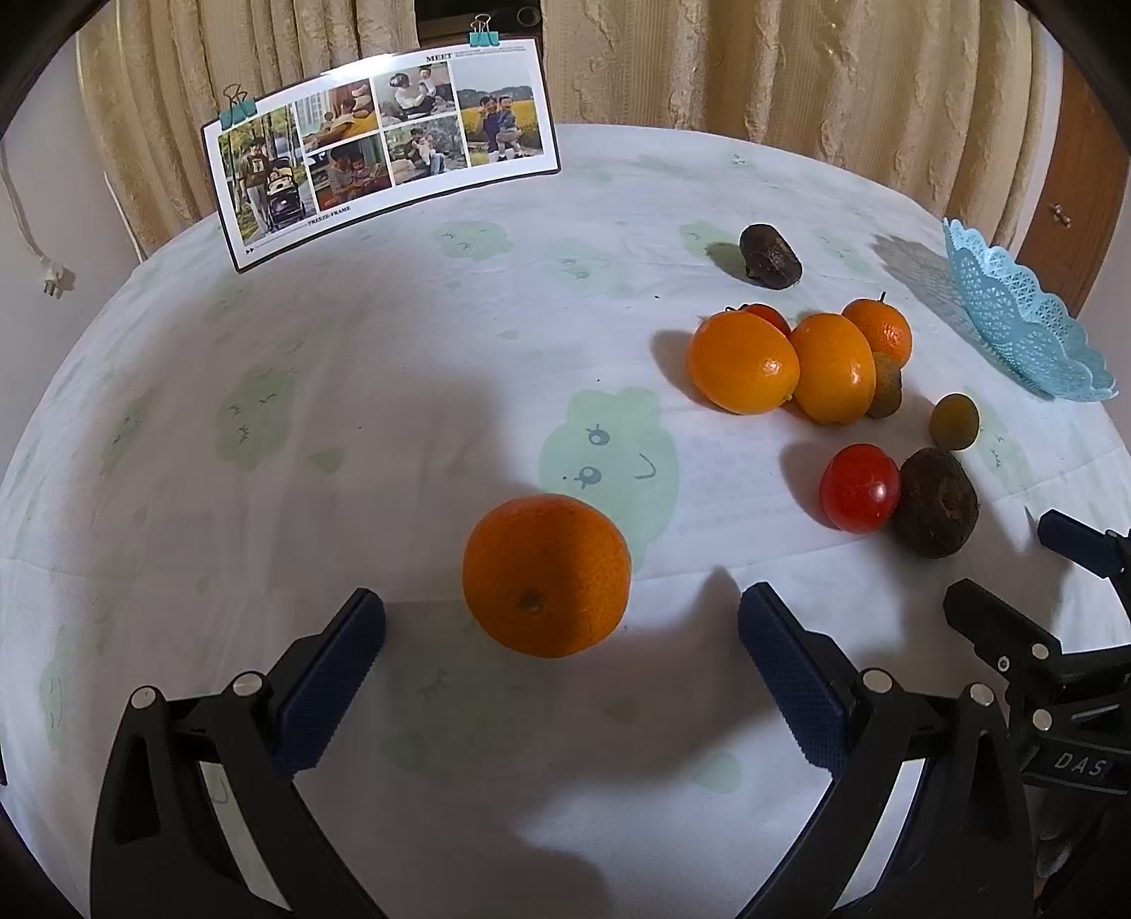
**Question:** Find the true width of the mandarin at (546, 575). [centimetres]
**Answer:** 3.8 centimetres

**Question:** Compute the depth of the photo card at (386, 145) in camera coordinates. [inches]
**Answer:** 10.2 inches

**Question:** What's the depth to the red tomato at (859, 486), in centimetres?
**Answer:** 11.2 centimetres

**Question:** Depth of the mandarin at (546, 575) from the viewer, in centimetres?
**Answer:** 8.6 centimetres

